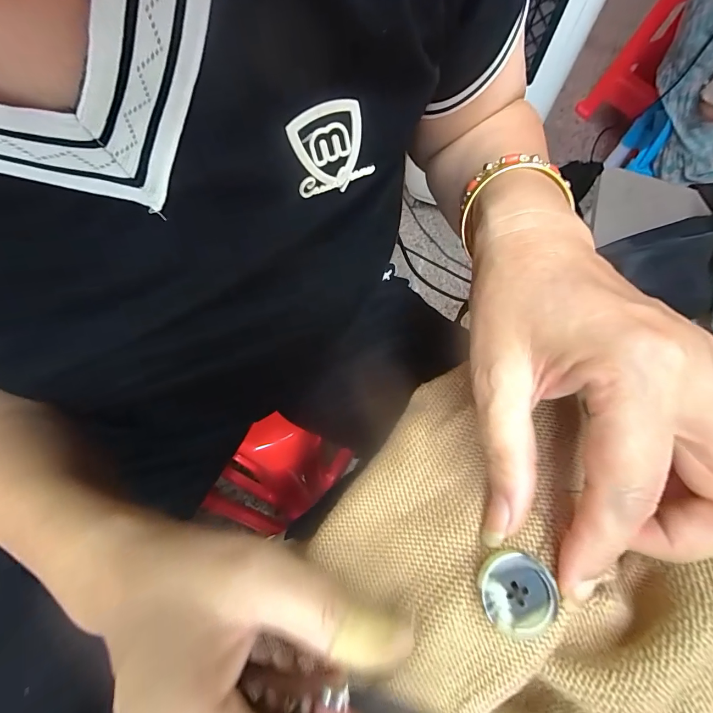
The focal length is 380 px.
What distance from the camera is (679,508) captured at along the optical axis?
0.118 meters

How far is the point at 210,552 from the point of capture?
0.455 feet

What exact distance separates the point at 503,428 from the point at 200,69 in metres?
0.167

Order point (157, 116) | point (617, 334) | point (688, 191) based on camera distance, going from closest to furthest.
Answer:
point (617, 334) < point (157, 116) < point (688, 191)

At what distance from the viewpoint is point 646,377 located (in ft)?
0.349

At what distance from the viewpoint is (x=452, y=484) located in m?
0.162

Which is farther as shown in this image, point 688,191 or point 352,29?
point 688,191

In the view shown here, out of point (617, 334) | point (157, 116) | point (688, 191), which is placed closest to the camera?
point (617, 334)

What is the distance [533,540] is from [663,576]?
0.174 ft

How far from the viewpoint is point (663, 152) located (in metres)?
1.028

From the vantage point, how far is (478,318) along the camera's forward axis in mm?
152

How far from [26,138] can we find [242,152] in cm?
7.1

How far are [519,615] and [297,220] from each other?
188mm

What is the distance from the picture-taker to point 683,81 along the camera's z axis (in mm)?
915

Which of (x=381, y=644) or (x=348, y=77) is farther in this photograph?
(x=348, y=77)

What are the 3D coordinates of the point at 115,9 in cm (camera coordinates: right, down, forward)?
(-6.9, -10.0, 10.8)

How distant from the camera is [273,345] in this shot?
0.242 meters

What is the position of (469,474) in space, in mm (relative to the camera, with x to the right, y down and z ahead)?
(49, 51, 162)

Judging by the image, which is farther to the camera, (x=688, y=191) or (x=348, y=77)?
(x=688, y=191)

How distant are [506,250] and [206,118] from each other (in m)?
0.129

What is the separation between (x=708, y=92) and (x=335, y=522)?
123.8cm

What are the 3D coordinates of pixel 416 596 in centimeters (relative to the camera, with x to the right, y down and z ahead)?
(2.3, 9.3, 14.6)

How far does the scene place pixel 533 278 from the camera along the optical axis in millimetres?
138
